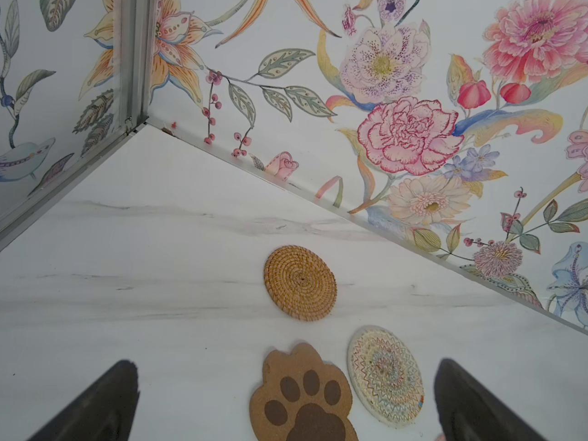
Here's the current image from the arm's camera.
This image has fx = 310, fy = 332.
If you stretched a string from the woven tan round @ (298, 276) straight to the paw coaster @ (301, 402), how long would it be? No need to be exact. Tell me briefly.
Just about 15 cm.

Which one is closer up, the woven tan round or the paw coaster @ (301, 402)? Answer in a sentence.
The paw coaster is nearer.

teleop here, will the woven tan round fit between the pads at 6 cm open?
no

